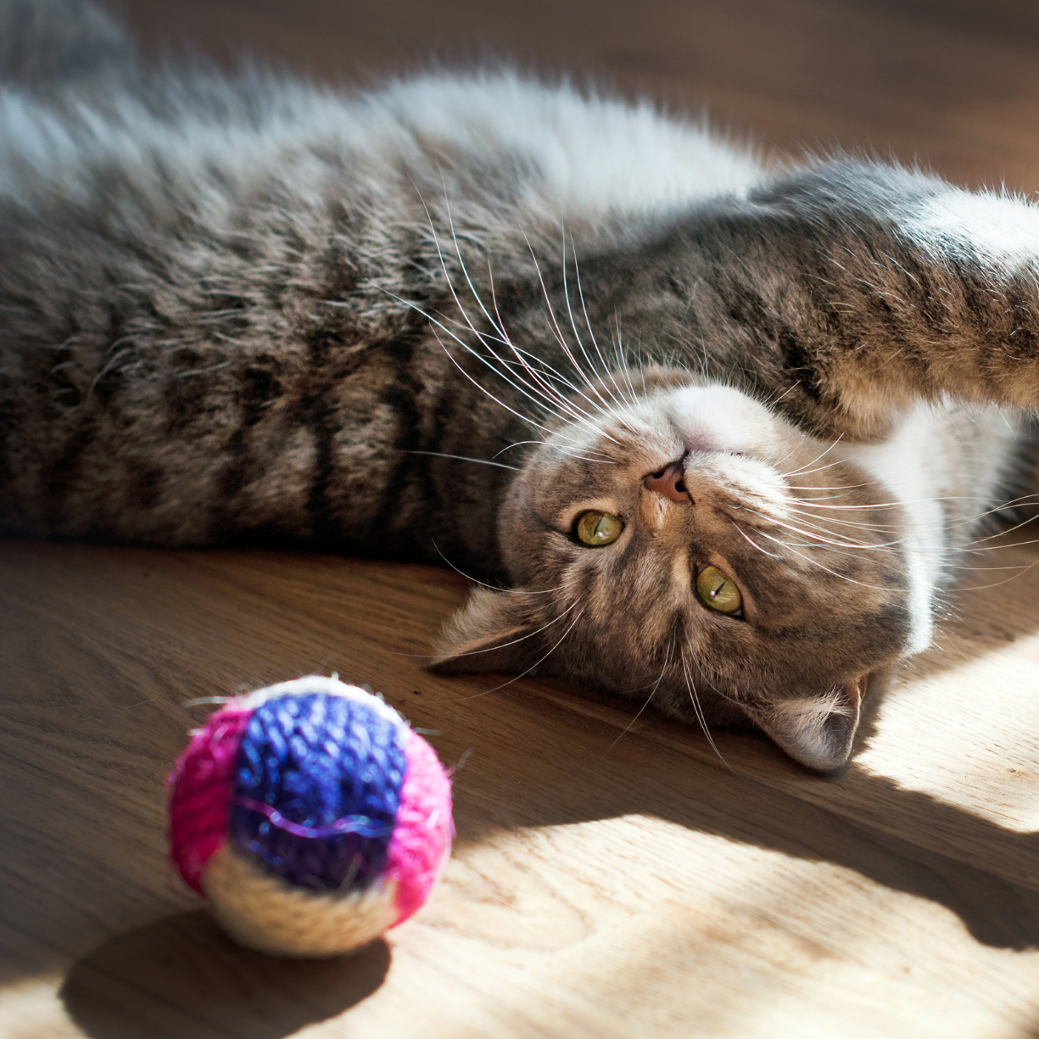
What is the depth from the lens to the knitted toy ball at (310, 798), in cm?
49.0
